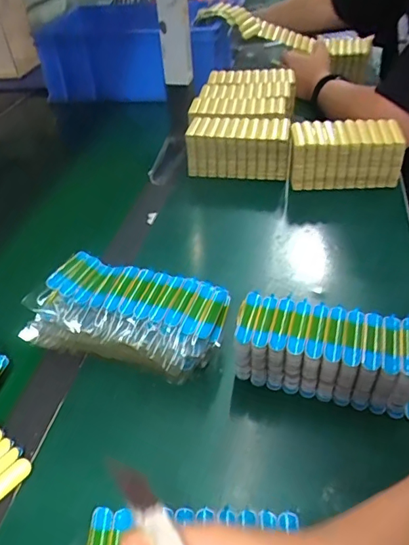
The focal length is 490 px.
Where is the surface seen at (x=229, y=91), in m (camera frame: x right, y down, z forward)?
(0.043, -0.315, 0.862)

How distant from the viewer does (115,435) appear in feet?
1.44

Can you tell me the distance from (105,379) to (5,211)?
1146 millimetres

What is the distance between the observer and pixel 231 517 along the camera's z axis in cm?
36.9

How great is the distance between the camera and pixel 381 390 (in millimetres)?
422

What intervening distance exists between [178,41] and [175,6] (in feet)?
0.17

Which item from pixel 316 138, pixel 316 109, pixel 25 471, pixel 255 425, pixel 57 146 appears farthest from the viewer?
pixel 57 146

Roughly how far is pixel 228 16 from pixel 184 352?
81.3 cm

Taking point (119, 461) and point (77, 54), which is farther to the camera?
point (77, 54)

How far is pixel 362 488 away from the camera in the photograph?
1.264 feet

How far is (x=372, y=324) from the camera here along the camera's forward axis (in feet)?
1.45

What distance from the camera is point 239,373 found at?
0.47m

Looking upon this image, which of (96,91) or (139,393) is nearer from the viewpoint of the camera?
(139,393)

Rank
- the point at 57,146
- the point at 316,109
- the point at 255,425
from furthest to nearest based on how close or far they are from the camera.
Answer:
the point at 57,146 → the point at 316,109 → the point at 255,425

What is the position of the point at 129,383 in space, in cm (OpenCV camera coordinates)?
(-7.2, 10.6, 46.9)

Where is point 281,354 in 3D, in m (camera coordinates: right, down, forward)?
(0.067, 0.071, 0.428)

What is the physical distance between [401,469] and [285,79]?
68.8cm

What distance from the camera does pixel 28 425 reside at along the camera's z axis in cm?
44.4

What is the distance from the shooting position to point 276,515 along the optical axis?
36.8 centimetres

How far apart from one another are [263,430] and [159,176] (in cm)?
49.1

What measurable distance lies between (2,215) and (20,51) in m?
0.46

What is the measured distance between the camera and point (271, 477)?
395mm

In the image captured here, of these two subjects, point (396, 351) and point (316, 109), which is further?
point (316, 109)
